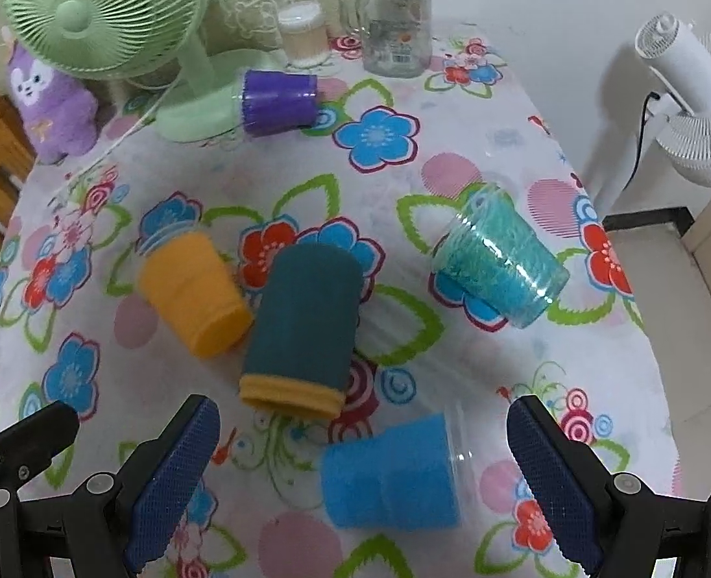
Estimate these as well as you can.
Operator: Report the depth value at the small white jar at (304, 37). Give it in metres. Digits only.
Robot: 0.408
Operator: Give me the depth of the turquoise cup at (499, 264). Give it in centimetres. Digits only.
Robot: 23.4
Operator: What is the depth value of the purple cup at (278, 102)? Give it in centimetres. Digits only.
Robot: 34.7
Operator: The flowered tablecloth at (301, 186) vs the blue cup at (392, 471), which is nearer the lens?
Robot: blue cup
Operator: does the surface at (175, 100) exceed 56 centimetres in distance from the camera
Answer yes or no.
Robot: No
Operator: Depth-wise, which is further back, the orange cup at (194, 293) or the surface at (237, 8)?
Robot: surface at (237, 8)
